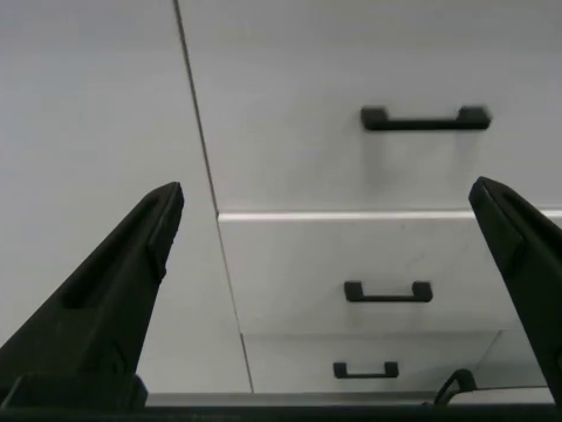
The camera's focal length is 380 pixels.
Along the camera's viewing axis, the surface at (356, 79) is 11.8 inches out.
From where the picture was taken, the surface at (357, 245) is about 16.1 inches away.
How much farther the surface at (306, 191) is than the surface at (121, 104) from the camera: 2.0 inches.
